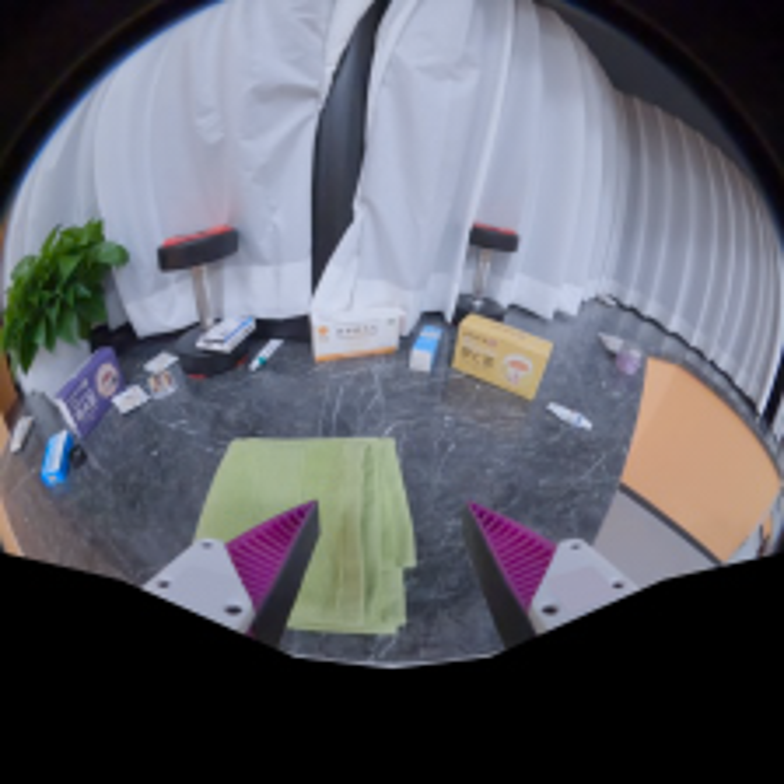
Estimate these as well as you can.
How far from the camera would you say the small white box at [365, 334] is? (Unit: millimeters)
582 mm
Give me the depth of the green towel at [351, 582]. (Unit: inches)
9.2 in
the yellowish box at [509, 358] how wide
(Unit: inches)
4.1 in
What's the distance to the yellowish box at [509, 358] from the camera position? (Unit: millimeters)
515 mm
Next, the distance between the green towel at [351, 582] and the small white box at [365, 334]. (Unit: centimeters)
44.8 cm
